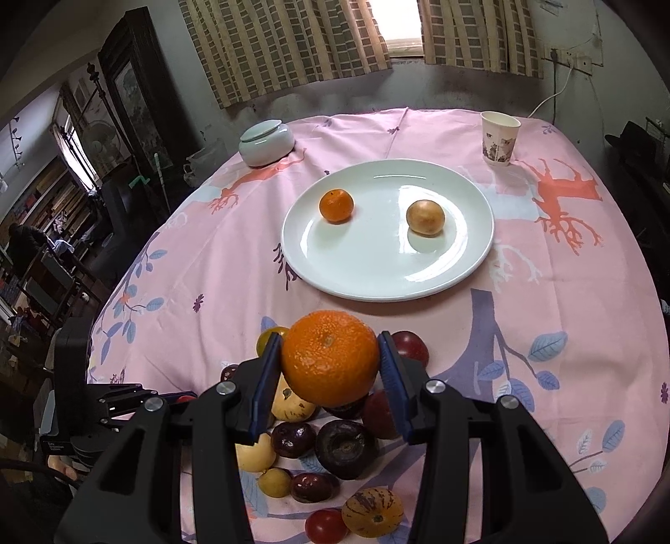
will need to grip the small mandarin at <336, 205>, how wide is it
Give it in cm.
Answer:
Approximately 4.5cm.
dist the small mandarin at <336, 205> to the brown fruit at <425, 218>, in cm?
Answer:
Straight line: 11.3cm.
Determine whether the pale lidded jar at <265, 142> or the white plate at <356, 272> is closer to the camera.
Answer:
The white plate, by the look of it.
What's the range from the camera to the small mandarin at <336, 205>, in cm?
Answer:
Approximately 31.6cm.
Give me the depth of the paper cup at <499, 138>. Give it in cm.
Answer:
About 30.3cm from the camera.
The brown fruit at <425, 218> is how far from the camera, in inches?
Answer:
About 10.5in from the camera.
